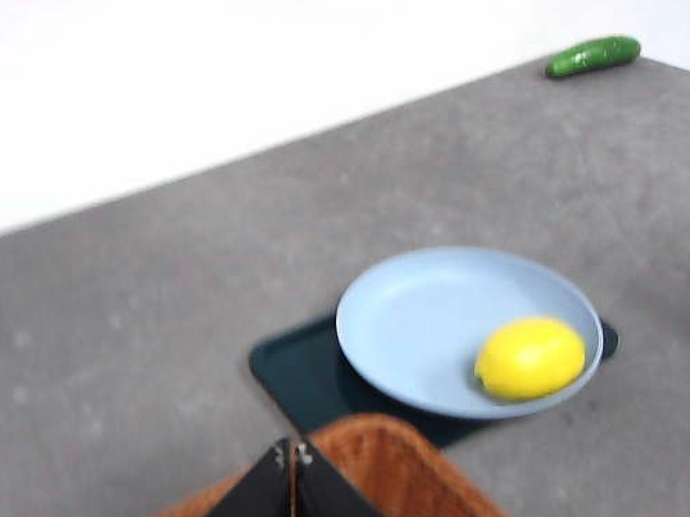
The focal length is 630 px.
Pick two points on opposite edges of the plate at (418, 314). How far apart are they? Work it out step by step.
Real size ≈ 20.2 cm
Edge pixels: (338, 333), (600, 333)
Apparent size = 600 − 338 = 262 px
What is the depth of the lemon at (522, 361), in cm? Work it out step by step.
Real size ≈ 7.7 cm
Edge pixels: (479, 380), (580, 336)
Apparent size = √((580 − 479)² + (380 − 336)²) = 110 px
Depth = focal length × real size / apparent size = 630 × 7.7 / 110 = 44.1 cm
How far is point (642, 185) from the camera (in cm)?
70.3
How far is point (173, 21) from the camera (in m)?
0.679
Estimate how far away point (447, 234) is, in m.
0.655
